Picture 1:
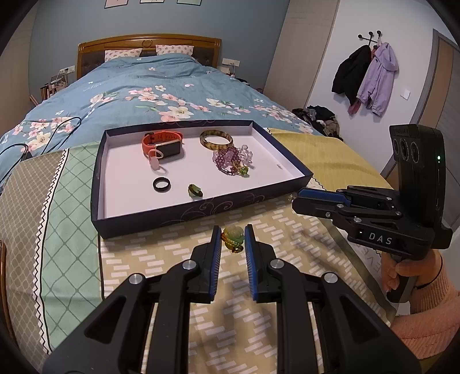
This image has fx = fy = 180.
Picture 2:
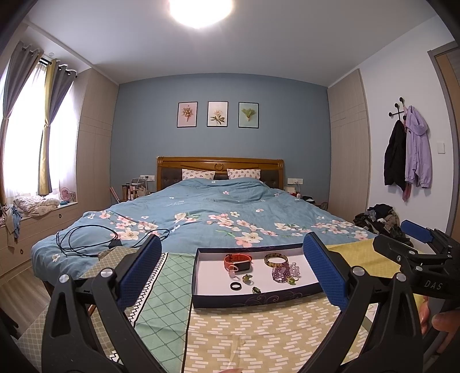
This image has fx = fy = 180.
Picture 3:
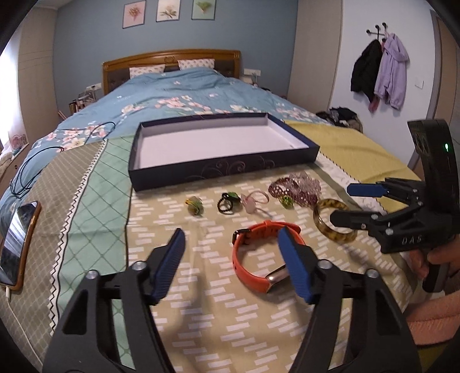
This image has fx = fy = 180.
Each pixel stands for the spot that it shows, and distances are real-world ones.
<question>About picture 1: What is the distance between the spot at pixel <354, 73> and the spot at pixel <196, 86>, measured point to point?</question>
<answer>approximately 141.3 cm</answer>
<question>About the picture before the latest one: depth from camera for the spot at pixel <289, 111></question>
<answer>approximately 249.4 cm</answer>
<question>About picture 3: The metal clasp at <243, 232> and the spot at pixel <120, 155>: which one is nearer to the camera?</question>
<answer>the metal clasp at <243, 232></answer>
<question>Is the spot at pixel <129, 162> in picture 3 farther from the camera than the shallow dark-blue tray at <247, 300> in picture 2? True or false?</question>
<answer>false</answer>
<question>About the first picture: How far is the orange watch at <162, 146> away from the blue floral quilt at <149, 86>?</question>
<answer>approximately 72.3 cm</answer>
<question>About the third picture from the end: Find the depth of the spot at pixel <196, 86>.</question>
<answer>approximately 99.8 cm</answer>
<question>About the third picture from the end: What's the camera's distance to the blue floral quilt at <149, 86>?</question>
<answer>approximately 72.0 cm</answer>
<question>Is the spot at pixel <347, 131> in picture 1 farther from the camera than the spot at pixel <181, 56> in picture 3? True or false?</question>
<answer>false</answer>
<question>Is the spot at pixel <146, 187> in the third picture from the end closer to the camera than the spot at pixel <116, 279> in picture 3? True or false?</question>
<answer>false</answer>
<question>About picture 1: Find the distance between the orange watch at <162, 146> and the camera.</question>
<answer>approximately 23.8 cm</answer>
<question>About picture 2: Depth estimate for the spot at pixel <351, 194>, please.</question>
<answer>approximately 204.0 cm</answer>
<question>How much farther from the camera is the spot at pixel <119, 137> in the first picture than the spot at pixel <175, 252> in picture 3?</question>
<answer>15.8 cm</answer>
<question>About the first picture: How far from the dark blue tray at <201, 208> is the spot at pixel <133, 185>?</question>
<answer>approximately 10.2 cm</answer>
